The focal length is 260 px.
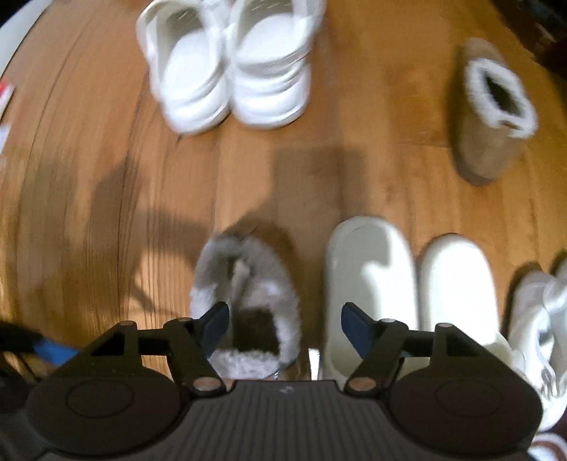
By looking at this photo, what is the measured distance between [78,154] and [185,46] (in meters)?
0.250

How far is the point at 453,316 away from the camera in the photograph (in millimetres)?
232

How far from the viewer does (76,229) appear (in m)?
0.307

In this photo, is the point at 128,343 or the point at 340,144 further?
the point at 340,144

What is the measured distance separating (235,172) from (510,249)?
0.362m

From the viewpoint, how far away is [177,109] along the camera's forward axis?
9.95 inches

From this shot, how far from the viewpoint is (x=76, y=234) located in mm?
306

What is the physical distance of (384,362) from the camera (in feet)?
0.214

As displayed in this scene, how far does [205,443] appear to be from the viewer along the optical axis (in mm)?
40

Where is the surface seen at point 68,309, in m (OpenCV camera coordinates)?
(-0.349, 0.101, 0.301)

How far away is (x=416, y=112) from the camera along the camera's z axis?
27.6 centimetres

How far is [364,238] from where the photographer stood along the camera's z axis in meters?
0.249

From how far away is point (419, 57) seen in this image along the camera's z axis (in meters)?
0.279

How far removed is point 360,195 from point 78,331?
0.447 m

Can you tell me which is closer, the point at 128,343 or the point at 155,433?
the point at 155,433

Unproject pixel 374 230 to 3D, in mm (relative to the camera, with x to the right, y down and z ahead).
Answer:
(83, -15, 249)

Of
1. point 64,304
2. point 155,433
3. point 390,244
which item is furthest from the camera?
point 64,304

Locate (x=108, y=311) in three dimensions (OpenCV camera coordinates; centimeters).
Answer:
(-24.9, 9.0, 29.5)

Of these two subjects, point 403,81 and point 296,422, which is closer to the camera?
point 296,422

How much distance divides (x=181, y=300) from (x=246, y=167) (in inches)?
6.76

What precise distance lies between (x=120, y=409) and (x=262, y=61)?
27.4 centimetres

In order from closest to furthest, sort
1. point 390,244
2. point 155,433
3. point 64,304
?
point 155,433 → point 390,244 → point 64,304

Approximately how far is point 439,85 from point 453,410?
0.391m
